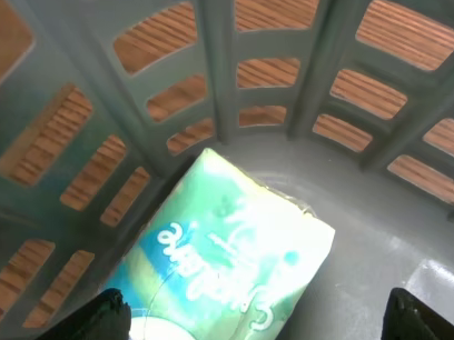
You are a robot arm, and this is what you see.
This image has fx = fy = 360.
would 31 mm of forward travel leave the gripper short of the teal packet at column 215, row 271 nope
